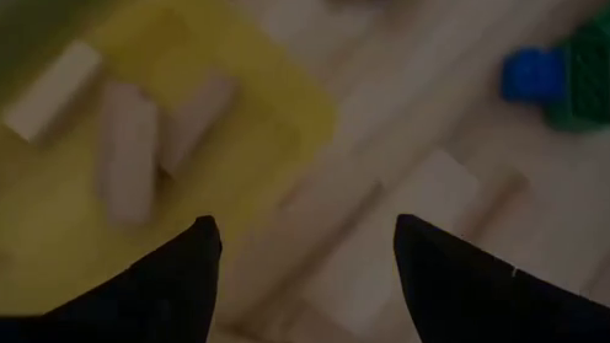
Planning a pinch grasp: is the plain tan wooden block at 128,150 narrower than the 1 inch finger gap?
No
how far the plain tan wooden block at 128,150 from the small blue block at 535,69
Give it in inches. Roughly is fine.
11 inches
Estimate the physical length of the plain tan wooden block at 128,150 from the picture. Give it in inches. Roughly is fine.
4 inches
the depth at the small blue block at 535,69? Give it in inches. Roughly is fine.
11 inches
